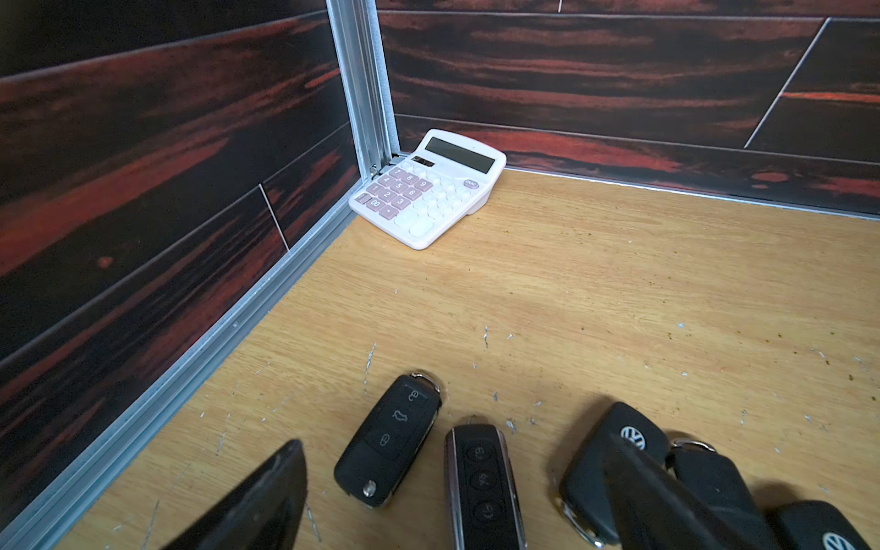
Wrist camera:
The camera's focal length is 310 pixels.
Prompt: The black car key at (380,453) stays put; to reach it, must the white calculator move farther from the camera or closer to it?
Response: closer

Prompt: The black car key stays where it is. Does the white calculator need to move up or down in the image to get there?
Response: down

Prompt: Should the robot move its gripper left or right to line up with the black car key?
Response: left

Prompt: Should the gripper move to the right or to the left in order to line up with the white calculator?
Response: left

